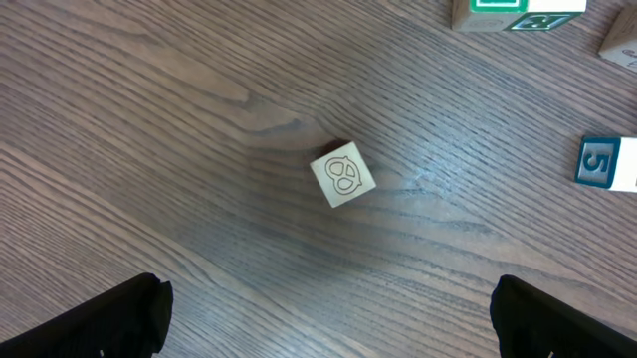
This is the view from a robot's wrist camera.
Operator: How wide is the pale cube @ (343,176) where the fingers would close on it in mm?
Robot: Around 29 millimeters
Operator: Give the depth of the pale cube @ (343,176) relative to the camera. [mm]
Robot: Around 189 millimeters
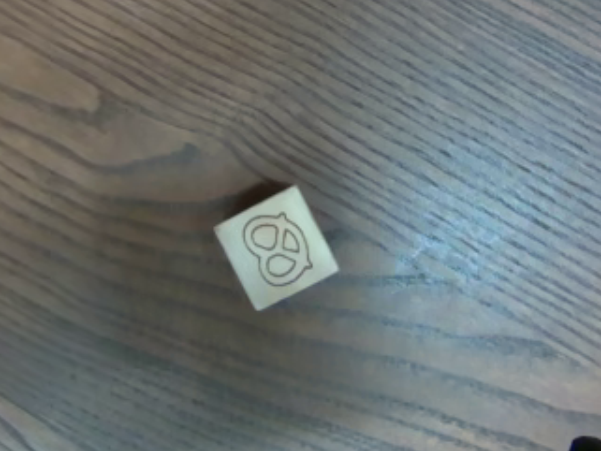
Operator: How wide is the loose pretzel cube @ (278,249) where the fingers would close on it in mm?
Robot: Around 29 millimeters
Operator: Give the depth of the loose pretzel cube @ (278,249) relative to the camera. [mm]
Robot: Around 190 millimeters
